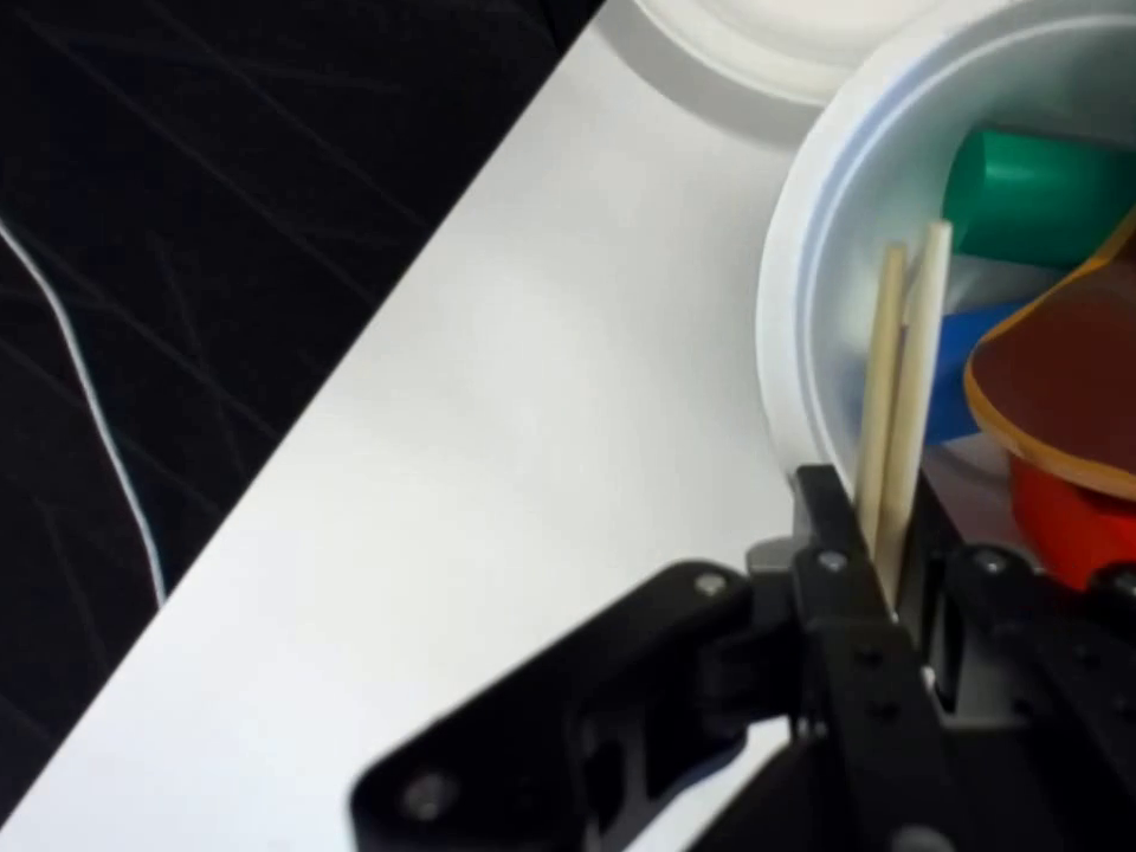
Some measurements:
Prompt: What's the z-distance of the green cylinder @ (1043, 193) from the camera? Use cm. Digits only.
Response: 19.7

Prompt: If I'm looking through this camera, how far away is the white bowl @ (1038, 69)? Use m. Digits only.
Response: 0.194

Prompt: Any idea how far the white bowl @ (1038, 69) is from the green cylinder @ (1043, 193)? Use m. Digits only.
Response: 0.027

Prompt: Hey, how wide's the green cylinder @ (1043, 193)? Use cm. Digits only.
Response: 2.9

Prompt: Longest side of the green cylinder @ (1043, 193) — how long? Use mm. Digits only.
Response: 40

